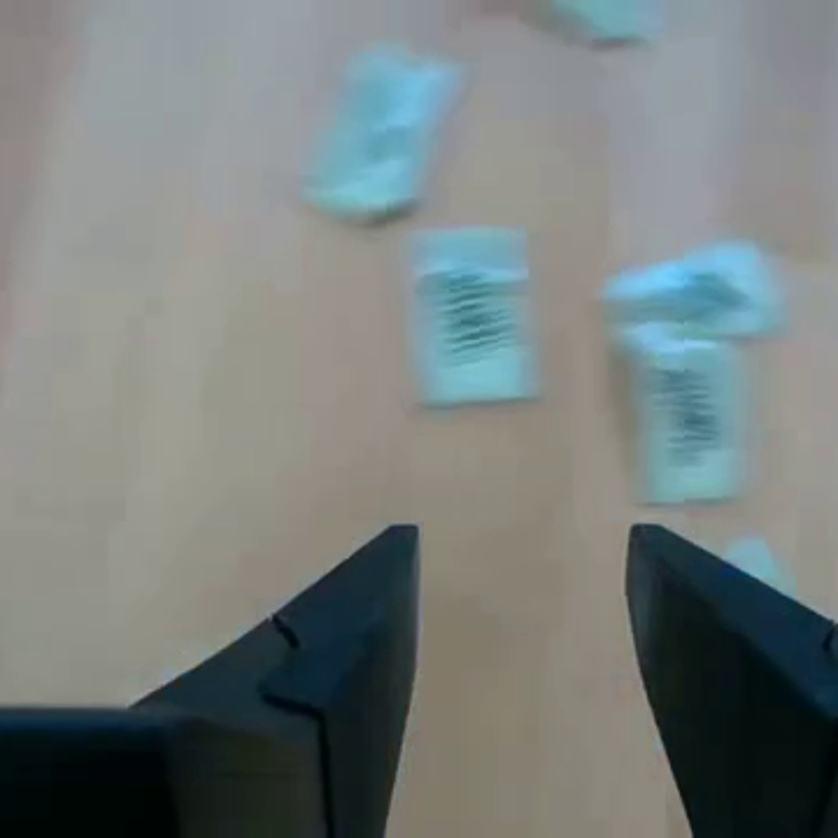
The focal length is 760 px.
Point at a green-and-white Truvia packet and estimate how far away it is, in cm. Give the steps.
Pixel: (368, 173)
Edges: (335, 118), (431, 153)
Span in the image = sqrt((431 - 335)^2 + (153 - 118)^2) = 102 px
True span ≈ 3.6 cm
Distance = focal length * true span / span in the image = 760 * 3.6 / 102 = 26.8 cm
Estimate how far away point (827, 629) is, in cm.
7.2
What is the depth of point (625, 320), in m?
0.262
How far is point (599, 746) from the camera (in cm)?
24.2
